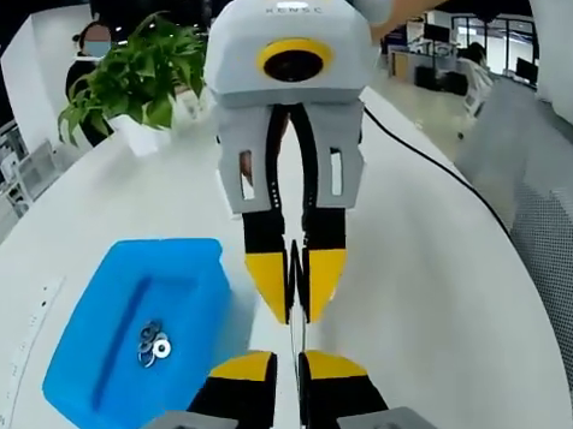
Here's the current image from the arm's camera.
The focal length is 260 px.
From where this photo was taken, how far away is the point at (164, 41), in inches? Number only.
16.8
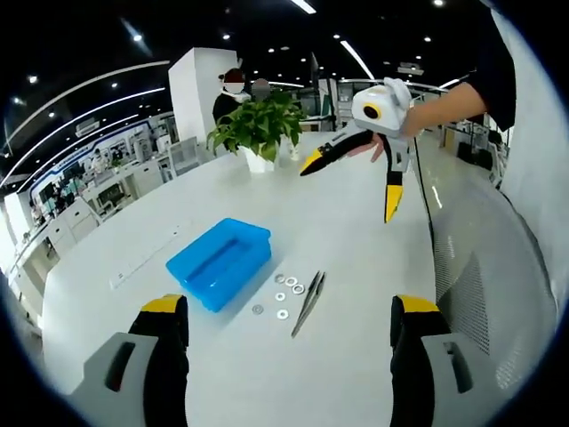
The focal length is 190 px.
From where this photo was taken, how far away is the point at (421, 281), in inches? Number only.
9.2
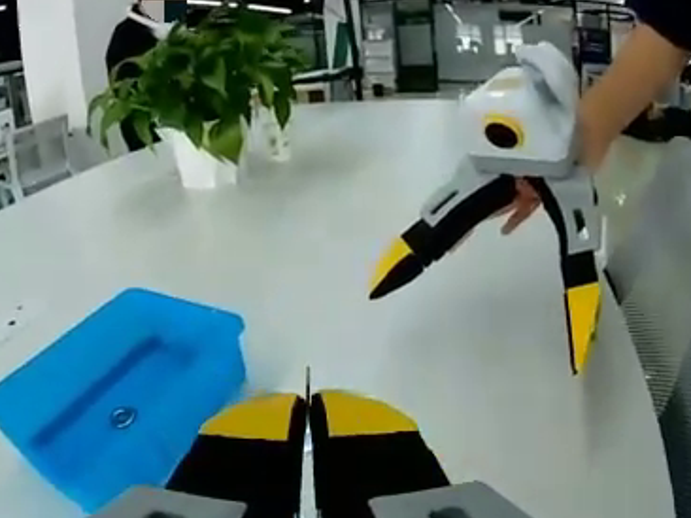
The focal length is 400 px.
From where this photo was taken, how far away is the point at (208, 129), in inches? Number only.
22.9
